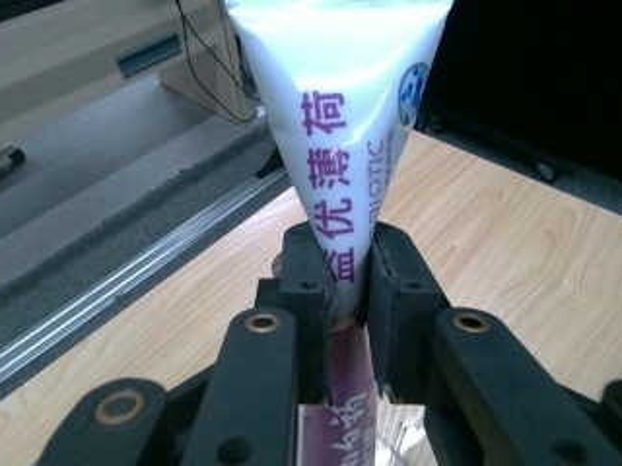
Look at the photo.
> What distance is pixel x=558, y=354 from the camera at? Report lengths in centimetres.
Seen from the camera, pixel x=558, y=354 lies at a depth of 32.4 centimetres.
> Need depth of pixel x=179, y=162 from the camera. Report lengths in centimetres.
Looking through the camera, pixel x=179, y=162 is about 151.6 centimetres away.
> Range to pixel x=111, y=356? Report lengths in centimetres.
The depth of pixel x=111, y=356 is 34.5 centimetres.
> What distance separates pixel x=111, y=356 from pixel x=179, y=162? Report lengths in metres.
Pixel x=111, y=356 and pixel x=179, y=162 are 1.265 metres apart.
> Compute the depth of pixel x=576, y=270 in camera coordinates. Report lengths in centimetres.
Pixel x=576, y=270 sits 37.4 centimetres from the camera.
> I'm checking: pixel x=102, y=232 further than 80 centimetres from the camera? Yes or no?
yes
